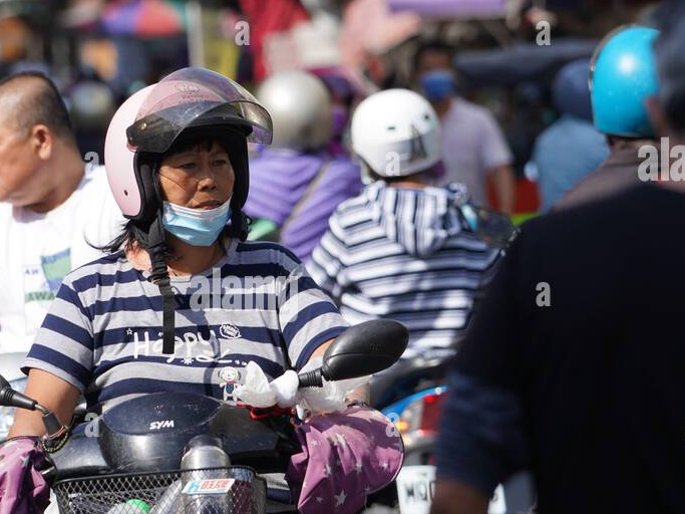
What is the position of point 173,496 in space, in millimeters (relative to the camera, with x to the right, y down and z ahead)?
(-289, 408, 3698)

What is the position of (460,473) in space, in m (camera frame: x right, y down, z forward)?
(0.16, 0.29, 2.93)

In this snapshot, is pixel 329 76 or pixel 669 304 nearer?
pixel 669 304

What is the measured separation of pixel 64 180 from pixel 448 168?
6.49m

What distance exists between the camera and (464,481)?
2.93 metres

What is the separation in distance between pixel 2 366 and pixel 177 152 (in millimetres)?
869

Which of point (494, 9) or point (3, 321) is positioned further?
point (494, 9)

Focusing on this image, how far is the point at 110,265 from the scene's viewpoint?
15.0ft

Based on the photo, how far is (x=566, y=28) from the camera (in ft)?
67.1

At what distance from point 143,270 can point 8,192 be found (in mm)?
1653

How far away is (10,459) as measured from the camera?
13.2 ft

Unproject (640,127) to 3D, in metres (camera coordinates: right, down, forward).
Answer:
(0.80, -0.35, 5.94)

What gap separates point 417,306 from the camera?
7601mm

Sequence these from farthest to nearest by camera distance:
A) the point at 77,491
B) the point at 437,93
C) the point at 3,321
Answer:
1. the point at 437,93
2. the point at 3,321
3. the point at 77,491

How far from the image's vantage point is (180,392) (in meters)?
4.04

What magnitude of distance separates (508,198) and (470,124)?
0.55 m

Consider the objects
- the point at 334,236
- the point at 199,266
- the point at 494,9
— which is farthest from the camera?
the point at 494,9

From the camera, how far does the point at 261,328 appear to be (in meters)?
4.48

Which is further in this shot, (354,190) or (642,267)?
(354,190)

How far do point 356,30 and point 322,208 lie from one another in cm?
1352

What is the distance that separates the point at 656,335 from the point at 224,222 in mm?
1866

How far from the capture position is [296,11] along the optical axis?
29874 millimetres

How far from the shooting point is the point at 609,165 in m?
5.96
